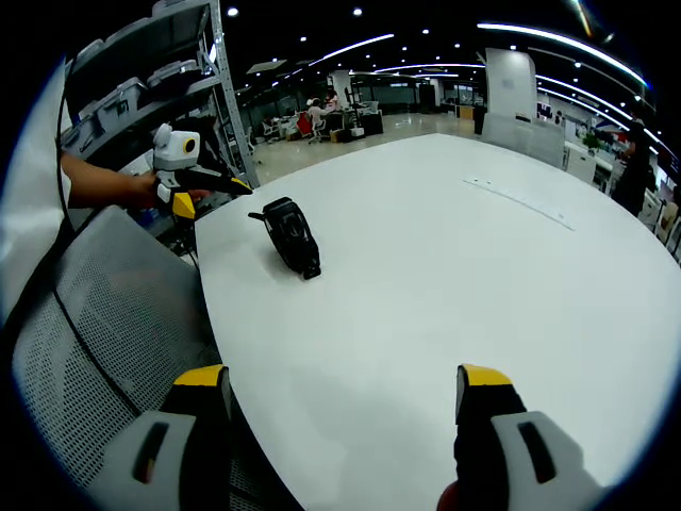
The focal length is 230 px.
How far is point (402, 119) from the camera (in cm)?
475.0
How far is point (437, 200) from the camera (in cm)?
39.4
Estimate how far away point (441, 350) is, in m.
0.186
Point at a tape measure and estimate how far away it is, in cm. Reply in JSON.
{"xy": [293, 237], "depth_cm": 26.9}
